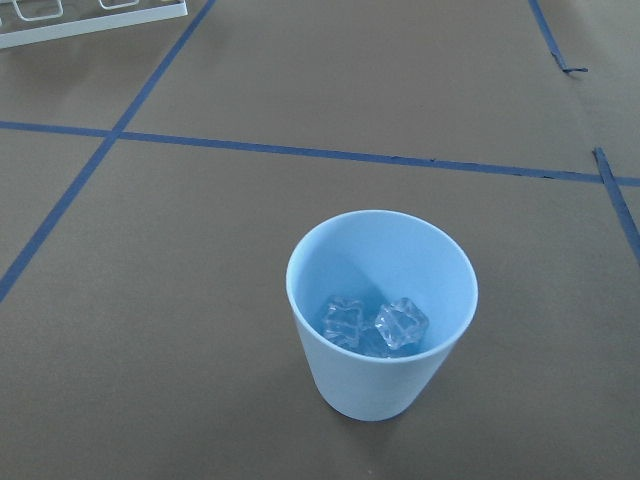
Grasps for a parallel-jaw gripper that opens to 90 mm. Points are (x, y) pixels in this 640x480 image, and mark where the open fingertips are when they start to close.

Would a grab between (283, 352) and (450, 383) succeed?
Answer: Yes

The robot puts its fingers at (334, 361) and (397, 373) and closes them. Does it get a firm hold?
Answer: No

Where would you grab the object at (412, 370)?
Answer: [[282, 350], [451, 384]]

